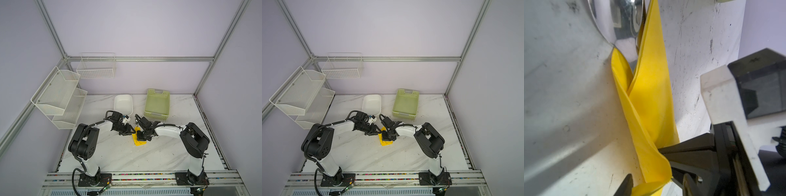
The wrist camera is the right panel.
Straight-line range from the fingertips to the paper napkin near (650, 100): 3 in.
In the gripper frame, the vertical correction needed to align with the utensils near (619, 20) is 4 in up.
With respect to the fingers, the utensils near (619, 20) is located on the left.
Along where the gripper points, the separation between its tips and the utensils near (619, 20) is 2 in.
